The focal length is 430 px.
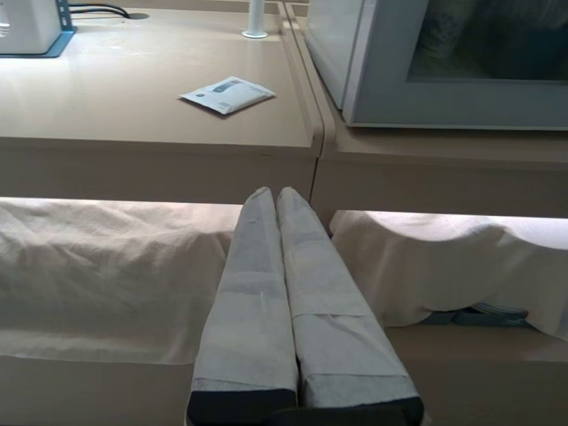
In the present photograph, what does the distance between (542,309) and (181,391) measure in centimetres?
79.3

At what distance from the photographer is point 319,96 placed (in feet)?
2.097

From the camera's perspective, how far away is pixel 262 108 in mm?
648

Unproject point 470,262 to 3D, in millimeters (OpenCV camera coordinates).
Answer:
(368, 99, 891)

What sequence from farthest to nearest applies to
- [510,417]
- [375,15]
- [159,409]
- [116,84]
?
1. [510,417]
2. [159,409]
3. [116,84]
4. [375,15]

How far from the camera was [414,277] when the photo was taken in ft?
2.923

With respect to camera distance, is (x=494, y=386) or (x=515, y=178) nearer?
(x=515, y=178)

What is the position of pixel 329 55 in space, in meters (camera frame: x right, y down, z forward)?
(0.069, -0.251, 0.699)

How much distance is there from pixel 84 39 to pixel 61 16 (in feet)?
0.211

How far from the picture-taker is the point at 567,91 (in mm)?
622

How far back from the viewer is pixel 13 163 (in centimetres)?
53.8

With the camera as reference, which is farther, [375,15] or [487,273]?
[487,273]

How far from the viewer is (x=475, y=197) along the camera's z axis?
0.642 meters

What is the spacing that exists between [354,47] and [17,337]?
838mm

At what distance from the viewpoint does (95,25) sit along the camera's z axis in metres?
0.910

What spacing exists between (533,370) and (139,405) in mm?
896

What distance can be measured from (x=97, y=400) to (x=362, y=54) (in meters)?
0.920

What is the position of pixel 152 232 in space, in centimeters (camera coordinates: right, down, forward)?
(-27.1, 4.0, 84.2)

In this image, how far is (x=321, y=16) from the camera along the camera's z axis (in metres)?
0.755

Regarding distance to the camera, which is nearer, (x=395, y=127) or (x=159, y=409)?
(x=395, y=127)

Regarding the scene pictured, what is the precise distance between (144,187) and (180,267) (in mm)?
285

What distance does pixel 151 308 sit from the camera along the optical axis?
848 mm

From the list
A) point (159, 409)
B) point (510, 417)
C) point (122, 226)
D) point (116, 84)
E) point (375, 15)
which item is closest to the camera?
point (375, 15)
